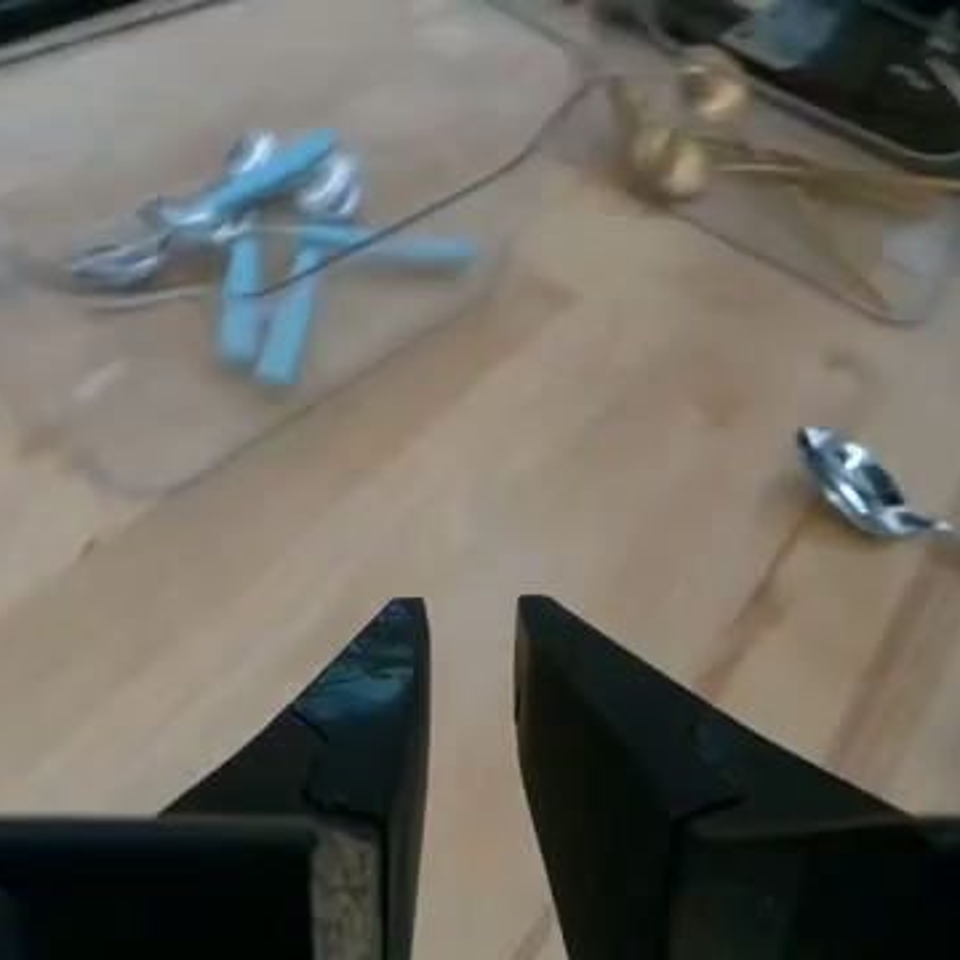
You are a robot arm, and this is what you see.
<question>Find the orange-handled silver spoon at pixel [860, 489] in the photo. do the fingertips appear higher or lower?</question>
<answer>lower</answer>
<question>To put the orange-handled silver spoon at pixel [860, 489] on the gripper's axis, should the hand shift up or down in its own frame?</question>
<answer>down</answer>
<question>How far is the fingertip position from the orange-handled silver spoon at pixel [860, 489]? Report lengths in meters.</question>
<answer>0.323</answer>
